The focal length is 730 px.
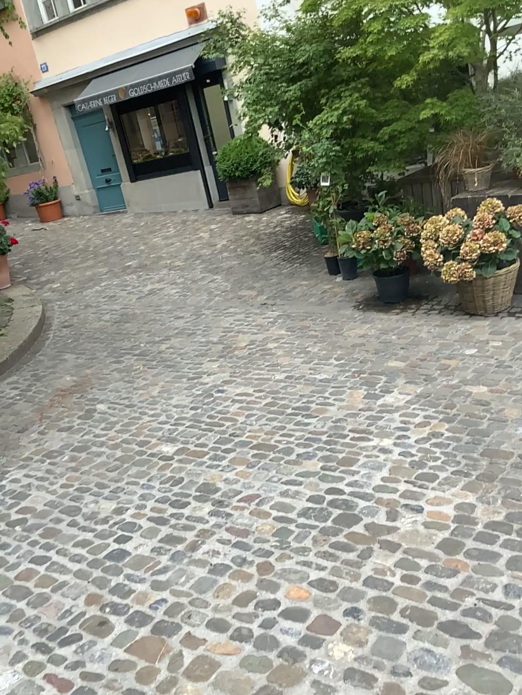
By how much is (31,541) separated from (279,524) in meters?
1.11

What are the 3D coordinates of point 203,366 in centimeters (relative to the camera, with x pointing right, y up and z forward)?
(-39, -13, 499)

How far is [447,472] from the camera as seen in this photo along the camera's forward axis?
307cm

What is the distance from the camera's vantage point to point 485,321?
4871 millimetres

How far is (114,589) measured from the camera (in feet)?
8.83

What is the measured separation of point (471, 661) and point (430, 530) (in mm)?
680

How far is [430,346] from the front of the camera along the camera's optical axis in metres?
4.58

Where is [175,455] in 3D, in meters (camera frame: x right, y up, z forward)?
(-0.44, -0.56, 3.72)

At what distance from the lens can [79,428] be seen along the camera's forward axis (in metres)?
4.33

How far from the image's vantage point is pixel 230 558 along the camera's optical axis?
2737 millimetres

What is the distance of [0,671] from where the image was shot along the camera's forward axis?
2371mm

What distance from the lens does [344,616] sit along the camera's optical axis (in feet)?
7.58

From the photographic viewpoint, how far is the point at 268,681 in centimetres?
210

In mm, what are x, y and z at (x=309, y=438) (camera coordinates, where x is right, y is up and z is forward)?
(243, -455, 3617)
